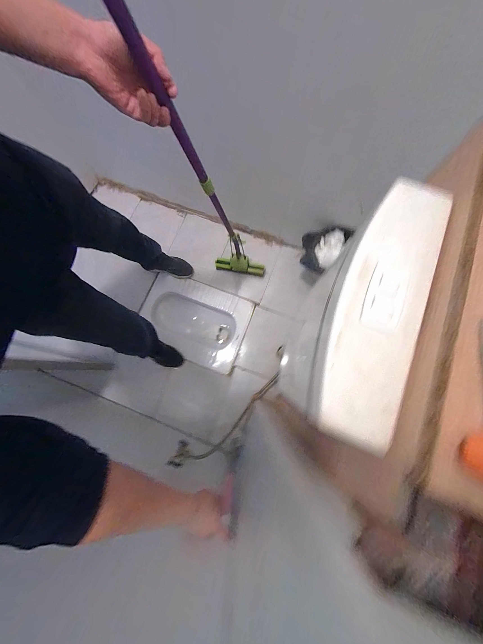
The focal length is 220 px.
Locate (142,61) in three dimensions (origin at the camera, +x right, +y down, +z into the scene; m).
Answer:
(-0.150, -0.394, 0.339)

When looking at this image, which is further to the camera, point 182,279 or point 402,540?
point 182,279

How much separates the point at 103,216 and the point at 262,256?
76.7cm

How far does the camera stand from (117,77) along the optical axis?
341 mm

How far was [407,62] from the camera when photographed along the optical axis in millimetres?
237

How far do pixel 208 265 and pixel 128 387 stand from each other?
741 mm

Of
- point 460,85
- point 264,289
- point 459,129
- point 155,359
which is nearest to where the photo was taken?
point 460,85

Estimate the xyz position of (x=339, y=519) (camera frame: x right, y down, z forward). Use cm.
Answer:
(27.5, 55.3, 62.7)

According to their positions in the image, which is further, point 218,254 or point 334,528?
point 218,254

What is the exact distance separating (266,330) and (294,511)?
2.349 feet

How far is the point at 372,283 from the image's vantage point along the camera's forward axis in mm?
277

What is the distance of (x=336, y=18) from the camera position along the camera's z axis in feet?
0.704

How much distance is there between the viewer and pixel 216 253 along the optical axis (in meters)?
1.253

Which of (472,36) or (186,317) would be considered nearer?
(472,36)

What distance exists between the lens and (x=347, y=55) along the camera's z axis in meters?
0.250

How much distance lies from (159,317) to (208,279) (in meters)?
0.333

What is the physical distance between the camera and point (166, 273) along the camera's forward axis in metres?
1.185

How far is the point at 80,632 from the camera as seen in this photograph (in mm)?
287

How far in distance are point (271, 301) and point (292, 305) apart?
0.377ft

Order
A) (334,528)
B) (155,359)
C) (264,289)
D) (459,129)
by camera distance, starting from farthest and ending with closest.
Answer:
(264,289)
(155,359)
(334,528)
(459,129)

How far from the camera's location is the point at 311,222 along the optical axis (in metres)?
0.985

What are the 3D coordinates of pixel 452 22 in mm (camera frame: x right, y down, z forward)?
(182, -257, 192)

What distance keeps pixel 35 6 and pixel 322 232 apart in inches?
37.60
